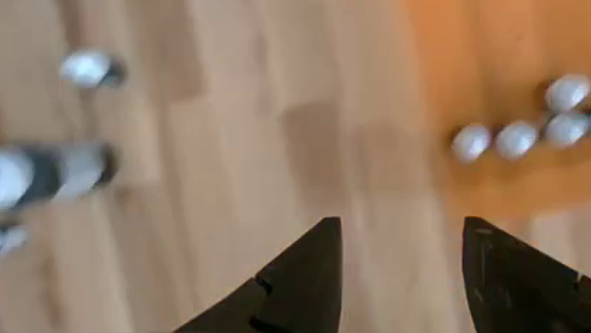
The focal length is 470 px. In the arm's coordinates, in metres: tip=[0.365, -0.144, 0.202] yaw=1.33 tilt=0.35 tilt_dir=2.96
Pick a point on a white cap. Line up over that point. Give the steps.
White cap: pixel (516, 139)
Where the gripper would land: (384, 178)
Gap right in the picture ≈ 0.078 m
Gap up in the picture ≈ 0.026 m
Picture right, in the arm's axes = (cos(yaw), sin(yaw)) = (cos(1.33), sin(1.33)) = (0.238, 0.971)
Picture up, in the arm's axes = (-sin(yaw), cos(yaw)) = (-0.971, 0.238)
Move = gap right * picture right + gap up * picture up = 0.078 * (0.238, 0.971) + 0.026 * (-0.971, 0.238) = (-0.007, 0.082) m
Goal = tip + move = (0.365, -0.144) + (-0.007, 0.082) = (0.358, -0.062) m
Distance to move = sqrt((-0.007)^2 + 0.082^2) = 0.082 m
Lined up before the move (within 0.02 m)? 0.082 >= 0.02, so no
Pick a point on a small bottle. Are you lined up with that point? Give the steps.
Small bottle: pixel (13, 176)
Where the gripper would land: (384, 178)
Gap right in the picture ≈ -0.185 m
Gap up in the picture ≈ 0.005 m
Picture right, in the arm's axes = (cos(yaw), sin(yaw)) = (cos(1.33), sin(1.33)) = (0.238, 0.971)
Picture up, in the arm's axes = (-sin(yaw), cos(yaw)) = (-0.971, 0.238)
Move = gap right * picture right + gap up * picture up = -0.185 * (0.238, 0.971) + 0.005 * (-0.971, 0.238) = (-0.049, -0.178) m
Goal = tip + move = (0.365, -0.144) + (-0.049, -0.178) = (0.316, -0.322) m
Distance to move = sqrt((-0.049)^2 + (-0.178)^2) = 0.185 m
Lined up (within 0.02 m)? 0.185 >= 0.02, so no
